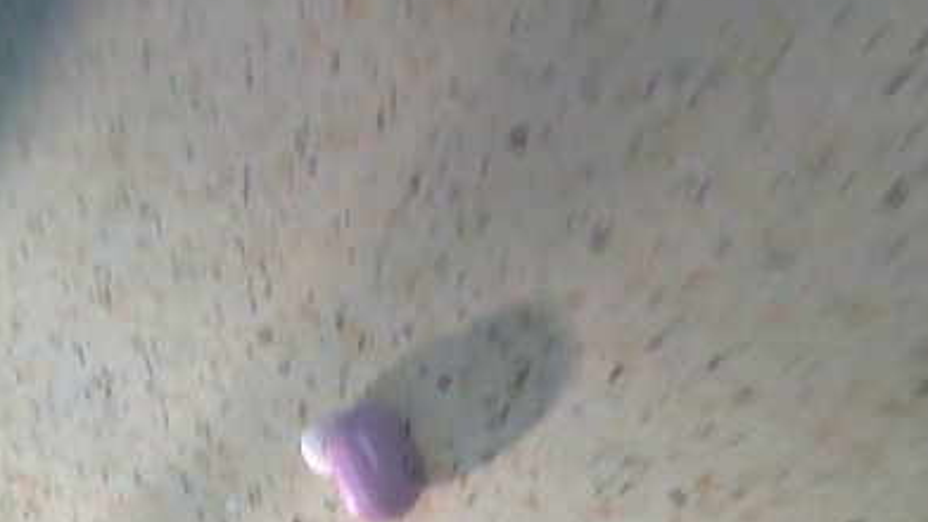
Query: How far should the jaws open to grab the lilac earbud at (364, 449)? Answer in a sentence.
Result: The breadth of the lilac earbud at (364, 449) is about 0.6 inches.
